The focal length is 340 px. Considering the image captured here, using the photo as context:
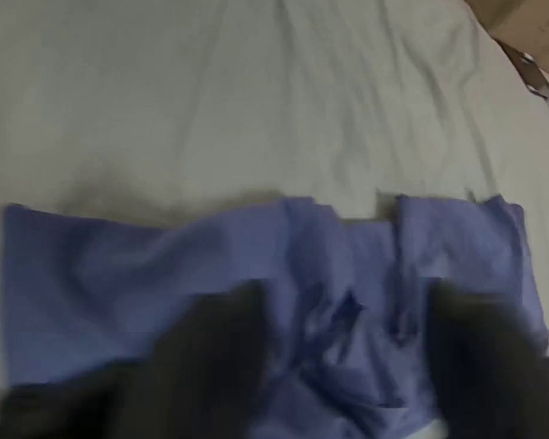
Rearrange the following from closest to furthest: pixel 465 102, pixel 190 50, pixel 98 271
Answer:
pixel 98 271 → pixel 190 50 → pixel 465 102

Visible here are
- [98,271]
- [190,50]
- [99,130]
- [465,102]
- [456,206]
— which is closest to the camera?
[98,271]

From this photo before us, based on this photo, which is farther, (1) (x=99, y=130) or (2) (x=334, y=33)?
(2) (x=334, y=33)

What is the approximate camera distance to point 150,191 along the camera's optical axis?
0.681ft

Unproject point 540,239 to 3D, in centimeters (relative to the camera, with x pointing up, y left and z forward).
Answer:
(-4.9, -36.6, 37.6)

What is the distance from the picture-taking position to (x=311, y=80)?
289 millimetres

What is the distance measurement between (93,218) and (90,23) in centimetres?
15.9

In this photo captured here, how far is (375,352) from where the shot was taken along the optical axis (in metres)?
0.219

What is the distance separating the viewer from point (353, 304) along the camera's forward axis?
22.7 cm

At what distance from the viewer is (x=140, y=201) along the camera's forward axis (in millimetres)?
203

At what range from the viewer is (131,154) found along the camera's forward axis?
0.681 feet

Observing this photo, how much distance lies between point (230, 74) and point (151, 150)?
0.310 ft

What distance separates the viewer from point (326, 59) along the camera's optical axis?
1.009 ft

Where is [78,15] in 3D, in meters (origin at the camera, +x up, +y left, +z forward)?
(0.149, 0.168, 0.211)

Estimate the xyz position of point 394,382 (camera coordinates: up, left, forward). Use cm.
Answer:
(-11.6, -7.5, 20.9)

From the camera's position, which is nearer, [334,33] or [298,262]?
[298,262]

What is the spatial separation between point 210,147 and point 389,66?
251 millimetres

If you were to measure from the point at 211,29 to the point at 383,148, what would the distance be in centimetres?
19.3

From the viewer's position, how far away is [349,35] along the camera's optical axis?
1.105 feet

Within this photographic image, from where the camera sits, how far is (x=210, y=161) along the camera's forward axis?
0.752 feet

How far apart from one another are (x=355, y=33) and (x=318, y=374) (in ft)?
1.151

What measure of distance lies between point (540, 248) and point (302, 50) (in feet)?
1.340

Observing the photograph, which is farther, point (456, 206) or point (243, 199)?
point (456, 206)
